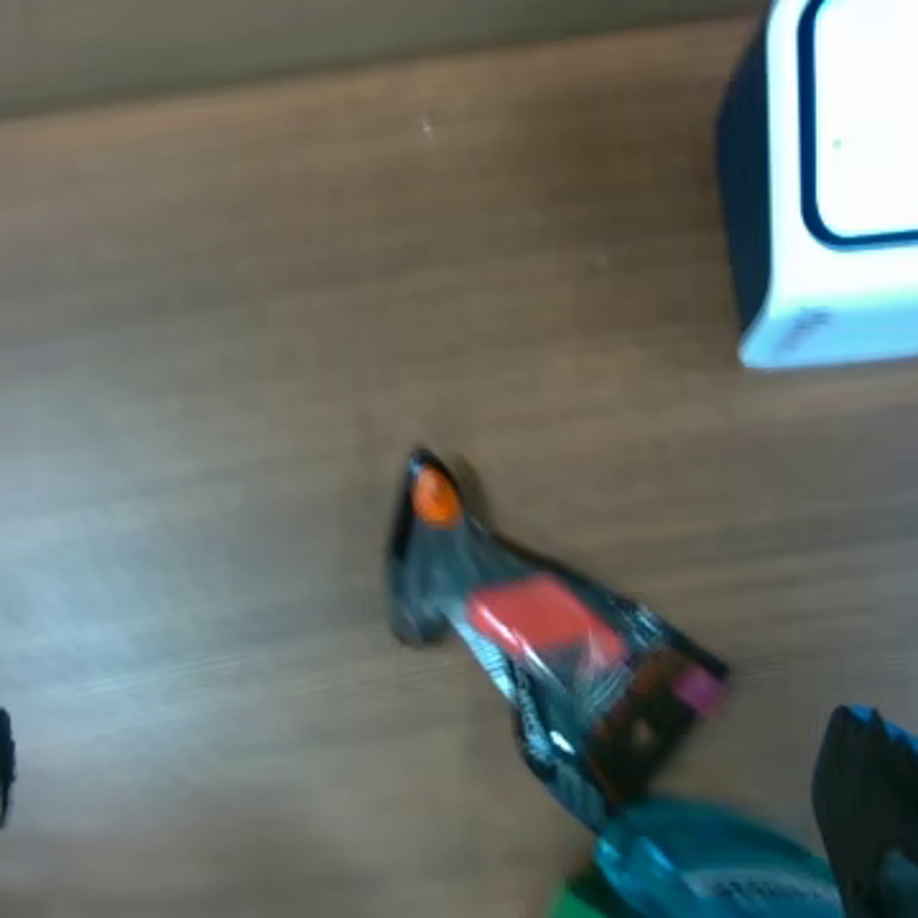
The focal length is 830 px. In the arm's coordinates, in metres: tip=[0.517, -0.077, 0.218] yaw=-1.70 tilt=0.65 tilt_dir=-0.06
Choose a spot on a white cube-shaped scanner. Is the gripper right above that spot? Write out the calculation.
White cube-shaped scanner: at (881, 116)
Going straight down, the gripper lands at: (427, 660)
Error right in the picture ≈ 0.146 m
Error up in the picture ≈ 0.176 m
Picture right, in the arm's axes = (cos(yaw), sin(yaw)) = (cos(-1.70), sin(-1.70)) = (-0.129, -0.992)
Picture up, in the arm's axes = (-sin(yaw), cos(yaw)) = (0.992, -0.129)
Move = error right × picture right + error up × picture up = 0.146 × (-0.129, -0.992) + 0.176 × (0.992, -0.129) = (0.156, -0.168) m
New position = tip + move = (0.517, -0.077) + (0.156, -0.168) = (0.673, -0.245) m
Length of the move = √(0.156² + (-0.168)²) = 0.229 m
Lined up (within 0.02 m)? 0.229 ≥ 0.02, so no
